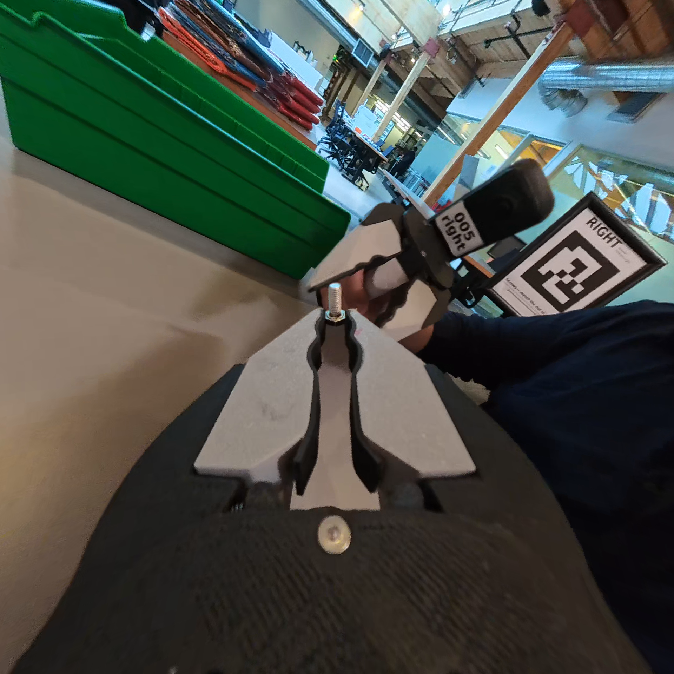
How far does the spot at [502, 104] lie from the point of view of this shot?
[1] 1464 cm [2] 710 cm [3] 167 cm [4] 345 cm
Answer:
4
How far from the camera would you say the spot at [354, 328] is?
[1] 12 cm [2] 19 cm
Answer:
1
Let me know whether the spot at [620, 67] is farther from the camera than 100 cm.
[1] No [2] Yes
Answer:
2
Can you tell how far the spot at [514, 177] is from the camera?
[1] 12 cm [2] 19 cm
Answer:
2
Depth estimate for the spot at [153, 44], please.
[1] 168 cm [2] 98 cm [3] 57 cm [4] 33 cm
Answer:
4
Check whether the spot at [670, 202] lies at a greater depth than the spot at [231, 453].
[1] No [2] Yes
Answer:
2
